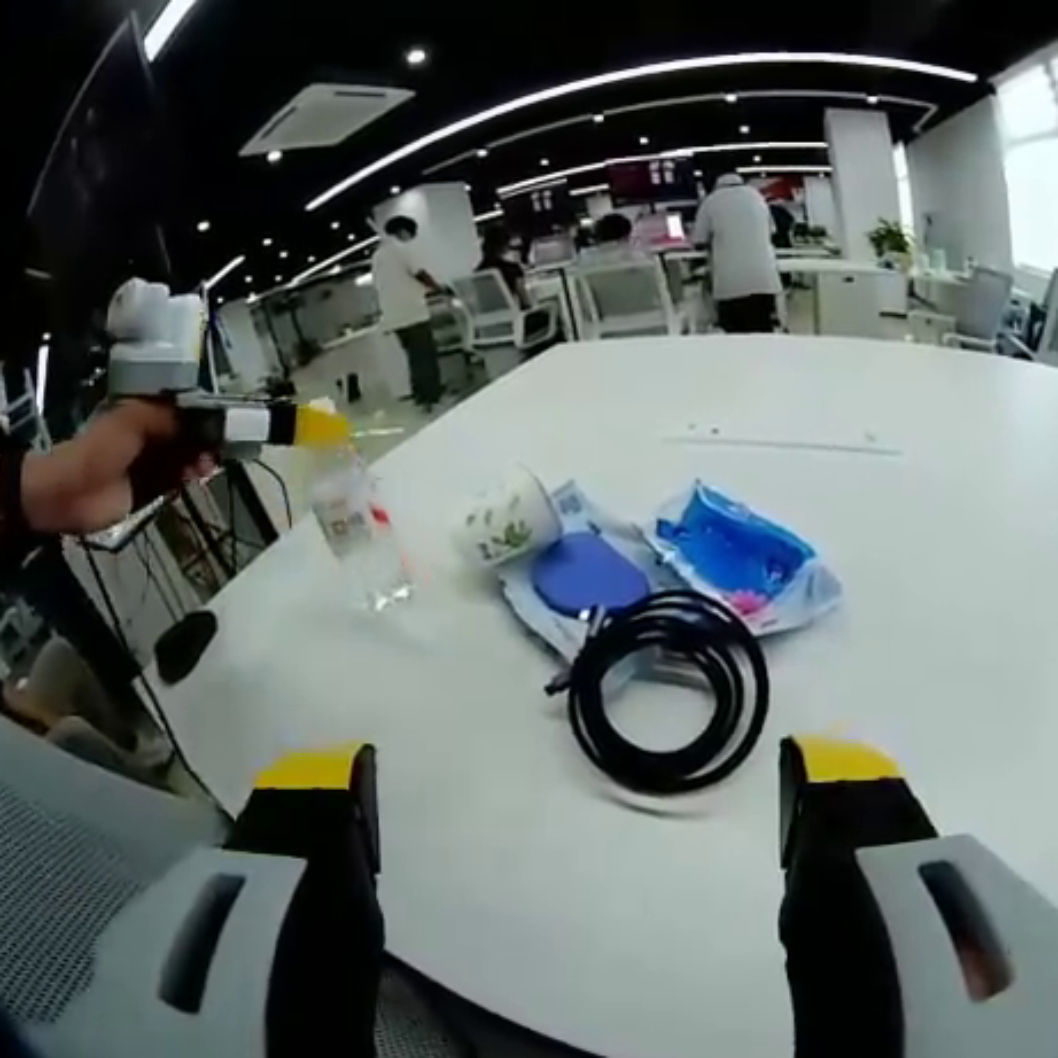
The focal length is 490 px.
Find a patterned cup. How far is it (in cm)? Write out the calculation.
Position in the image: (506, 517)
Endpoints: (456, 544), (548, 497)
Apparent size = √((548 - 456)² + (544 - 497)²) = 103 px
Physical size ≈ 8.1 cm
Depth = focal length × physical size / apparent size = 490 × 8.1 / 103 = 38.5 cm
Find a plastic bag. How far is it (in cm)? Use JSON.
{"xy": [588, 574], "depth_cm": 37.4}
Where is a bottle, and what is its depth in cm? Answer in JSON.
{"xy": [359, 529], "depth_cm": 34.3}
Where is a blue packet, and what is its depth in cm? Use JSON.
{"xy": [742, 551], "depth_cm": 33.9}
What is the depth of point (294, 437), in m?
0.270
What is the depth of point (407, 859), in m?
0.212
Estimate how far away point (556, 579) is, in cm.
37.7
